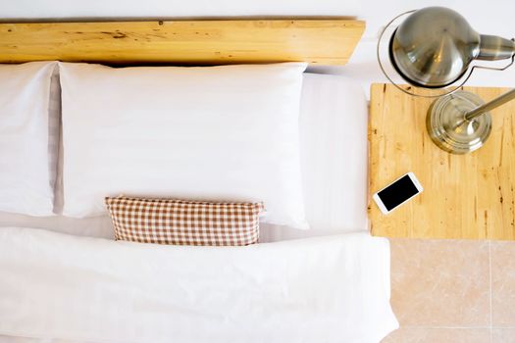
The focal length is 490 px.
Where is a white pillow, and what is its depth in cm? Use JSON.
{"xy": [183, 135], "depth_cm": 141.0}
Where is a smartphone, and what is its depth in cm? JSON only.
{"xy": [397, 193], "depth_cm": 139.1}
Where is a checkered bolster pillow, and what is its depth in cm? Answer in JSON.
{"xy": [183, 221], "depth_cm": 145.1}
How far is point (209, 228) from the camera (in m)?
1.458
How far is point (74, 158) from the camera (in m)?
1.474
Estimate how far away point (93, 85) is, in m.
1.448
